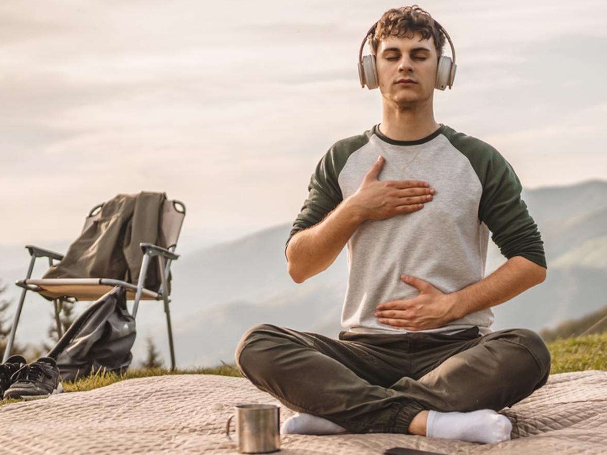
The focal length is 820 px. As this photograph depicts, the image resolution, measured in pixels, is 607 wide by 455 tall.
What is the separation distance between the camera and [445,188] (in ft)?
9.54

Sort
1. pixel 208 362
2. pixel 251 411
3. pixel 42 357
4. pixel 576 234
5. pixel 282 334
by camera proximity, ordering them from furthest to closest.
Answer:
pixel 576 234 > pixel 208 362 > pixel 42 357 > pixel 282 334 > pixel 251 411

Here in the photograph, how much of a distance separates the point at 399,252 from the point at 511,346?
486 millimetres

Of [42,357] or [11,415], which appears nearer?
[11,415]

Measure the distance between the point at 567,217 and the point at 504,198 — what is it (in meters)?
64.1

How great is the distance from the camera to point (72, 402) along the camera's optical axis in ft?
11.5

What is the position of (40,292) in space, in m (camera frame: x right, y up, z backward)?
(-1.91, -0.48, -5.94)

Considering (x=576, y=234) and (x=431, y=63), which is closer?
(x=431, y=63)

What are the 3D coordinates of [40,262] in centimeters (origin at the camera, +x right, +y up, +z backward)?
(-195, -26, -607)

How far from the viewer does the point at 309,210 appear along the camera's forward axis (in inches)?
122

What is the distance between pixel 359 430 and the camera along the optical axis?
2592 mm

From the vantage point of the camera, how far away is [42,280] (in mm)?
5661

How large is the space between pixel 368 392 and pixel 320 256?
0.56 metres

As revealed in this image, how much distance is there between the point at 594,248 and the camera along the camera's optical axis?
2231 inches

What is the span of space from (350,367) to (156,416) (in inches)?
33.5

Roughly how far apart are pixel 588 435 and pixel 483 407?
1.07 ft

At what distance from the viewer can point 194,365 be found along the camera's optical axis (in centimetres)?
546

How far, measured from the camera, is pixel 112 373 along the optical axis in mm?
4582

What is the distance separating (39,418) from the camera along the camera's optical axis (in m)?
3.21

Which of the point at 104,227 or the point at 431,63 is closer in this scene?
the point at 431,63

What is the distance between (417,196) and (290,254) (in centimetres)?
51

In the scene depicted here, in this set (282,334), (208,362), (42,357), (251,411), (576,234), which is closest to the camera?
(251,411)

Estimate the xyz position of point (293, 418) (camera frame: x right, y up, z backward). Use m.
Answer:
(-0.03, -0.62, -2.67)
